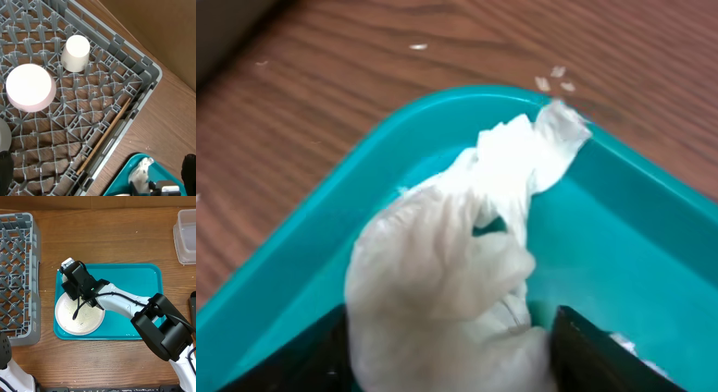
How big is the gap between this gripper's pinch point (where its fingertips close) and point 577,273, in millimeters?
48

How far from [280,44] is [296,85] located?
0.076 ft

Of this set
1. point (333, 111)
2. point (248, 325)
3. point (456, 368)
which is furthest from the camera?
point (333, 111)

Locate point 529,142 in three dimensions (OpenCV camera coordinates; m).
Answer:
(0.023, -0.017, 0.111)

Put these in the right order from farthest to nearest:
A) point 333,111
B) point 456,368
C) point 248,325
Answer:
point 333,111 > point 248,325 > point 456,368

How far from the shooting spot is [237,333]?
0.11 m

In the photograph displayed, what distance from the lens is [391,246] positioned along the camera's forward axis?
90 millimetres

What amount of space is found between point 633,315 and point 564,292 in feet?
0.07

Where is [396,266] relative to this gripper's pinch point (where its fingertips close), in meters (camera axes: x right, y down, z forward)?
(-0.014, -0.017, -0.007)

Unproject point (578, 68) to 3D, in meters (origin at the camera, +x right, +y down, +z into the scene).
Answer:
(0.050, -0.052, 0.144)

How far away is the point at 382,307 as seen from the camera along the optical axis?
8.5 cm

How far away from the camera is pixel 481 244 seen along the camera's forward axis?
0.309 ft

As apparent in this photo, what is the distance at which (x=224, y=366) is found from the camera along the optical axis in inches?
4.26

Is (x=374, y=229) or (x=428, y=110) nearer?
(x=374, y=229)

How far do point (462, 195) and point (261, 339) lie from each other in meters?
0.08

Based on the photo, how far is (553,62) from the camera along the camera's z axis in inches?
5.72

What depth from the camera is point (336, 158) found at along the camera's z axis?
0.439ft

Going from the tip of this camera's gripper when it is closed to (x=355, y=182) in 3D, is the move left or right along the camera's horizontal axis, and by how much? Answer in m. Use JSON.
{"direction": "left", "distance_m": 0.032}

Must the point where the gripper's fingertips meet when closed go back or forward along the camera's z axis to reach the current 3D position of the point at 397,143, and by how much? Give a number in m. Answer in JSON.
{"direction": "forward", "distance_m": 0.025}

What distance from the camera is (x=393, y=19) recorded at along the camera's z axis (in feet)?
0.50

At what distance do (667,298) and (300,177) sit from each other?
135mm

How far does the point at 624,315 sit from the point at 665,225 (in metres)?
0.03

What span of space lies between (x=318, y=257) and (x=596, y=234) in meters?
0.09

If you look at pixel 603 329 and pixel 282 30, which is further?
pixel 282 30

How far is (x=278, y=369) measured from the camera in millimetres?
60

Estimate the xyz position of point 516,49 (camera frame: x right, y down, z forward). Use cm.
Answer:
(2.5, -6.1, 14.8)

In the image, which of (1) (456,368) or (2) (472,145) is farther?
(2) (472,145)
